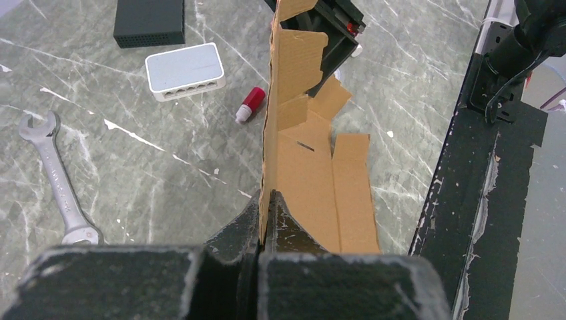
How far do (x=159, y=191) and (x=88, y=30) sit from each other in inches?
12.24

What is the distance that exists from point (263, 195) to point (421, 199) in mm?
308

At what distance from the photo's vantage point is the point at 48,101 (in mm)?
401

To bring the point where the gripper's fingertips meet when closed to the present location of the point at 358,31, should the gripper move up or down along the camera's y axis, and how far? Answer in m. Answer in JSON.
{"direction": "up", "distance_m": 0.160}

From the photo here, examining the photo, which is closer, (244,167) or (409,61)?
(244,167)

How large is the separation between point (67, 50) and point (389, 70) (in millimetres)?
501

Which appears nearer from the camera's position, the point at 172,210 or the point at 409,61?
the point at 172,210

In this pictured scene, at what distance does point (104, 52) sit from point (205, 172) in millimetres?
264

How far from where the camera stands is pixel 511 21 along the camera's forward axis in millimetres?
508

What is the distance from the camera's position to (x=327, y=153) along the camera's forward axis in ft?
1.241

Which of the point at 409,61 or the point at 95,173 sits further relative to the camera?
the point at 409,61

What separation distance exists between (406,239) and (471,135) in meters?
0.187

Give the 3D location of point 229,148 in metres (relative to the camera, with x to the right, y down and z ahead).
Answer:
(-0.070, -0.018, 0.384)

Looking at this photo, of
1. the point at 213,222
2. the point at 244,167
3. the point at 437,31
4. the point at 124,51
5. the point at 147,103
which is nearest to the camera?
the point at 213,222

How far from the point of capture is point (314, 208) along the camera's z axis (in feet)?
1.124

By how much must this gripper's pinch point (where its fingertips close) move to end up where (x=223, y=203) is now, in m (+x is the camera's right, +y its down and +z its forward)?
(-0.065, 0.034, 0.205)

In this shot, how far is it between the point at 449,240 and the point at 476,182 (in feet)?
0.303

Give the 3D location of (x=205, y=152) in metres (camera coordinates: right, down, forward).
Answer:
(-0.101, -0.013, 0.380)

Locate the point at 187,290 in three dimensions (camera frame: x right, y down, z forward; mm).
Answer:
(-11, 14, 32)

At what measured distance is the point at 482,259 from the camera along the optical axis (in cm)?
33.5

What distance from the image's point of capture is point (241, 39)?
1.520ft

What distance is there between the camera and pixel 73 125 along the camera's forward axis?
38.7cm

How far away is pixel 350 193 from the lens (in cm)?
35.7

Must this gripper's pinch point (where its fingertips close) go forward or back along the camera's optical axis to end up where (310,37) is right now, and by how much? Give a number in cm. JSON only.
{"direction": "forward", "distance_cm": 7.4}

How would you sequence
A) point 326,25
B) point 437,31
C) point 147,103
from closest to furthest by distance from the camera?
point 326,25
point 147,103
point 437,31

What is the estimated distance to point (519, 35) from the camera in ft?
1.289

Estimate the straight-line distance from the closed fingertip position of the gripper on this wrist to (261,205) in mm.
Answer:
34
